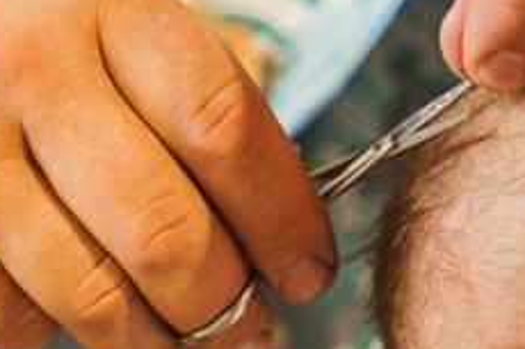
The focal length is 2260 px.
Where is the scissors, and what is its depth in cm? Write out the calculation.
Location: (348, 179)
Opposite edges: (183, 345), (469, 83)
Apparent span = sqrt((469 - 183)^2 + (345 - 83)^2) = 388 px
Physical span: about 9.2 cm
Distance from the camera = focal length * physical span / apparent span = 2260 * 9.2 / 388 = 53.6 cm
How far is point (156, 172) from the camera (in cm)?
52.1
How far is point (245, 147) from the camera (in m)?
0.524
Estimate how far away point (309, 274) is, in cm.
55.3
